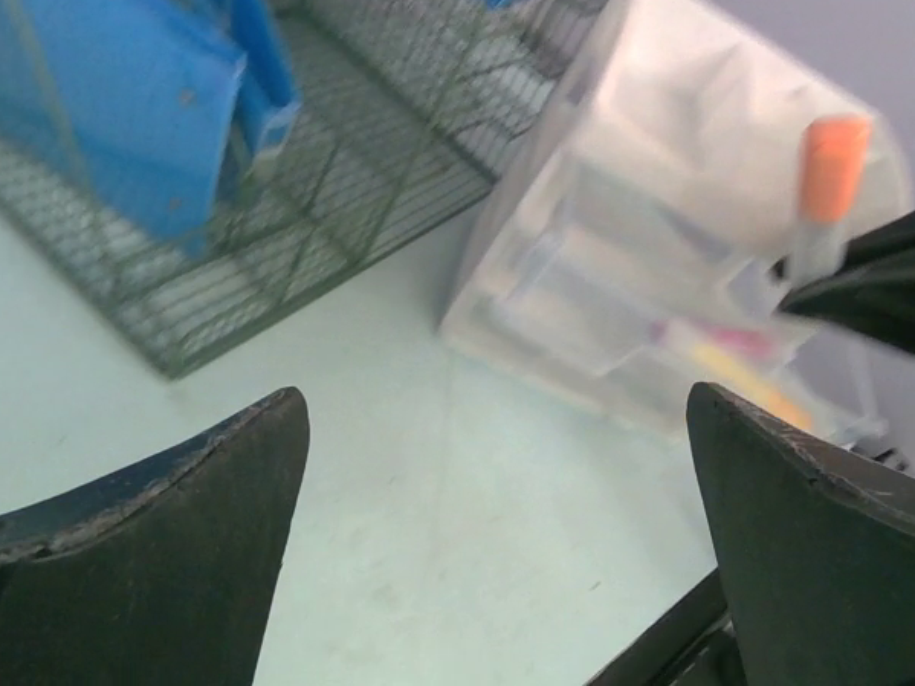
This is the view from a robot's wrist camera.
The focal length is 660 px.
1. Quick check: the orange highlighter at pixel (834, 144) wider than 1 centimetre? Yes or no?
Yes
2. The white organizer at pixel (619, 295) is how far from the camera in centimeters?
Estimated at 40.2 centimetres.
